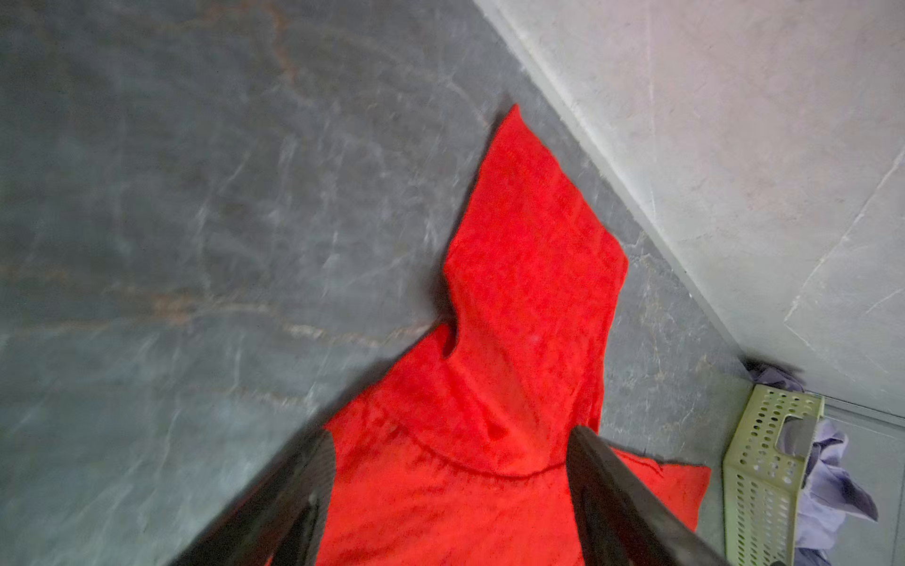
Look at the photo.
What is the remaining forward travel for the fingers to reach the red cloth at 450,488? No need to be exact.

5 centimetres.

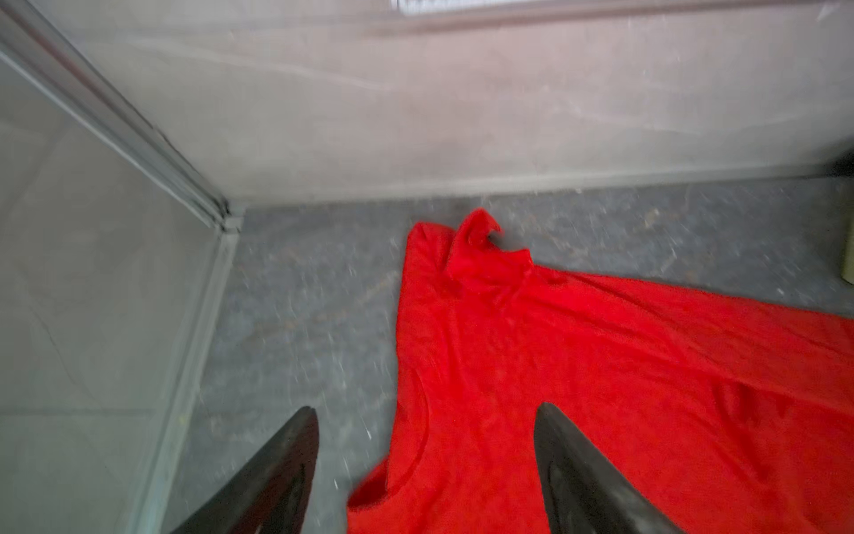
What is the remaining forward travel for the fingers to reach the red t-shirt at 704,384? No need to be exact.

18 centimetres.

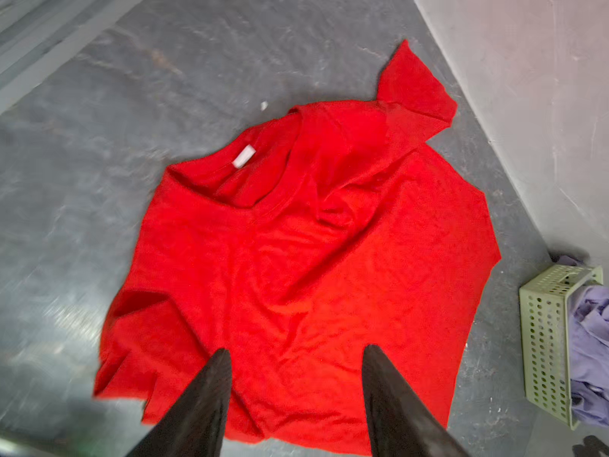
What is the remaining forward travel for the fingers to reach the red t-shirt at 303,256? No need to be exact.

22 centimetres.

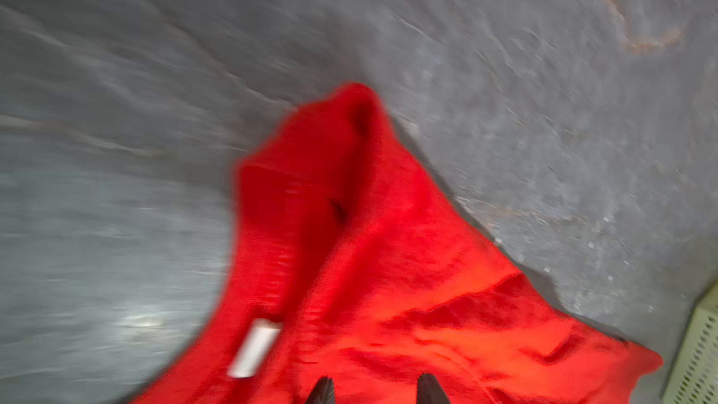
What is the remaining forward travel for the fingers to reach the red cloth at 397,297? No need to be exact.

6 centimetres.

